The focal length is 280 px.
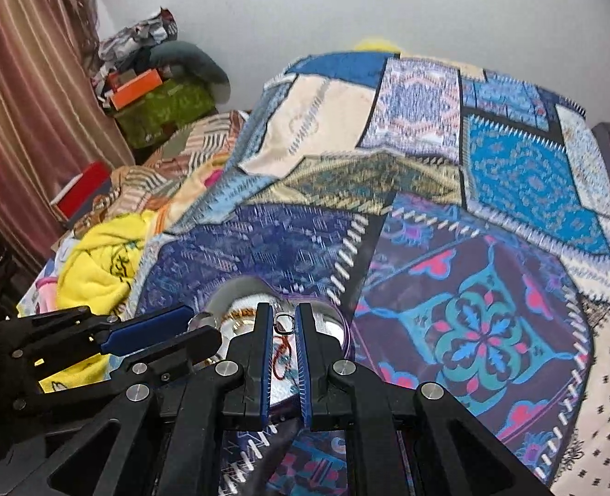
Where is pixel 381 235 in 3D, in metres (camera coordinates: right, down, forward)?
(0.059, -0.009, 0.214)

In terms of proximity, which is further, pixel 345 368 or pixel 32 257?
pixel 32 257

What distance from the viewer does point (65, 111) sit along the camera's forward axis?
109.4 cm

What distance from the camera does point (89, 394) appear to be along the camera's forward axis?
0.08 metres

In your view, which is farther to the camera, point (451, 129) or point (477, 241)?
point (451, 129)

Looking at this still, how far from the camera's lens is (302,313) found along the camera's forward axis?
112 millimetres

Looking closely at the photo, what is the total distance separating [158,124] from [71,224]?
0.71m

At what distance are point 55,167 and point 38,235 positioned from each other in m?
0.42

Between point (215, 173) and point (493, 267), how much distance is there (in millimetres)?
518

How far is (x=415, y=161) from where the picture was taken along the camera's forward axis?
36.3cm

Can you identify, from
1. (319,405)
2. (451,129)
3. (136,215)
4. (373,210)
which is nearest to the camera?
(319,405)

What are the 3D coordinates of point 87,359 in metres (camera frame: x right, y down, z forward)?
(-0.333, 0.179, 0.324)

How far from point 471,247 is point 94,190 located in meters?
1.25

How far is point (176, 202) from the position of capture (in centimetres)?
47.0

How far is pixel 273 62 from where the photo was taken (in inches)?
49.66

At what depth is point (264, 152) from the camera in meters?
0.43

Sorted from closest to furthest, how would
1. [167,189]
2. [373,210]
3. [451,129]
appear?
[373,210] < [451,129] < [167,189]

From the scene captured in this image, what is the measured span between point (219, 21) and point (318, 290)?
5.274 ft

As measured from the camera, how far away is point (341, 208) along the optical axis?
0.806ft

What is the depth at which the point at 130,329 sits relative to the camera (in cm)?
12.4

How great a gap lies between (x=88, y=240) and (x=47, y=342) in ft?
1.32

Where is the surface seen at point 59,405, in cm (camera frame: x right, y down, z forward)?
(-8.9, 6.0, 6.3)

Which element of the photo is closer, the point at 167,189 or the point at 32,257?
the point at 167,189
